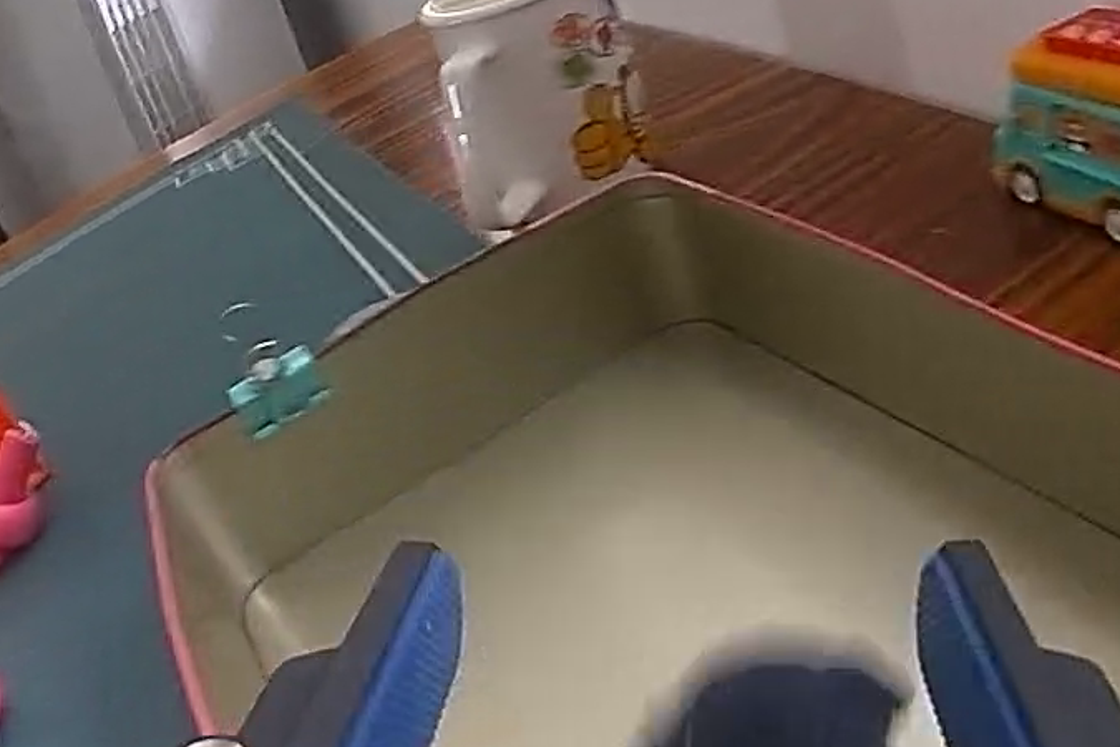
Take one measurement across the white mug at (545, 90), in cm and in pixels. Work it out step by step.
True size ~ 8.5 cm
Opposite edges: (444, 115), (636, 68)
Size in the image = sqrt((636 - 444)**2 + (115 - 68)**2) = 198 px
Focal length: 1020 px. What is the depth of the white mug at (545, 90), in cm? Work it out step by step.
Distance from the camera = focal length * true size / size in the image = 1020 * 8.5 / 198 = 43.8 cm
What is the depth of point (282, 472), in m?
0.27
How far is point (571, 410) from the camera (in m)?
0.32
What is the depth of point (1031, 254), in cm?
32.8
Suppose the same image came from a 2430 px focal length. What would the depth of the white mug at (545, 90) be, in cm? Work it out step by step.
Distance from the camera = focal length * true size / size in the image = 2430 * 8.5 / 198 = 104.3 cm
